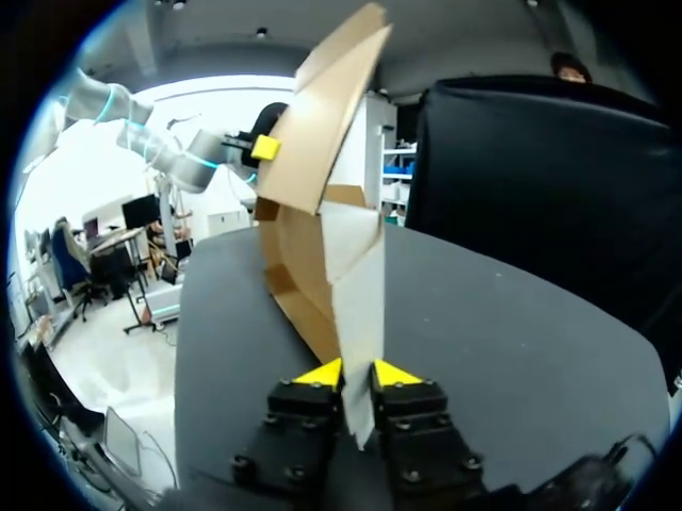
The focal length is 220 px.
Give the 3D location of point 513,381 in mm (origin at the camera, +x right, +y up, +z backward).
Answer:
(158, -109, -164)

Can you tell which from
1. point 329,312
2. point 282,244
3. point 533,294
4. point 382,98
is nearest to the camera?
point 329,312

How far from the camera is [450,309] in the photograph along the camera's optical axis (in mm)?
295

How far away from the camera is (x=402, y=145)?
3.400 metres

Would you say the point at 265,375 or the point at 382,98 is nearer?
the point at 265,375

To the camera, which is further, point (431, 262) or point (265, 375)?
point (431, 262)

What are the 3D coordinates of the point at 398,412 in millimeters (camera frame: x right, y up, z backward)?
(15, -51, -69)

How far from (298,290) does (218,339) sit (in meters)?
0.134

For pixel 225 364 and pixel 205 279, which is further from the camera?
pixel 205 279

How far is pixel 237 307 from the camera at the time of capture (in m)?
0.278

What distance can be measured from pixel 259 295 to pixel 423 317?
23.6 centimetres

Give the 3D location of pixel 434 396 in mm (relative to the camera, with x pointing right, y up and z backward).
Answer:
(29, -45, -70)

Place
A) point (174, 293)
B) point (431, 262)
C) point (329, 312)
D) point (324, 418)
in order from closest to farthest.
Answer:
1. point (324, 418)
2. point (329, 312)
3. point (431, 262)
4. point (174, 293)

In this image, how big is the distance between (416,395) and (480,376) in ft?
0.512

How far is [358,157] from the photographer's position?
343.5 centimetres

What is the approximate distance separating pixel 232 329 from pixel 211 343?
34 mm

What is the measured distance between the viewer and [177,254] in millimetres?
1434

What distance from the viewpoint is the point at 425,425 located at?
62 millimetres

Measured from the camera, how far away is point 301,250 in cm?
27.5

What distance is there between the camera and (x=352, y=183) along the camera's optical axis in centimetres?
365.2

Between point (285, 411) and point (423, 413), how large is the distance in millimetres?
52

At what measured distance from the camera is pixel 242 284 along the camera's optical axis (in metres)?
0.340

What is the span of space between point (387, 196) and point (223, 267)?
3.425 meters
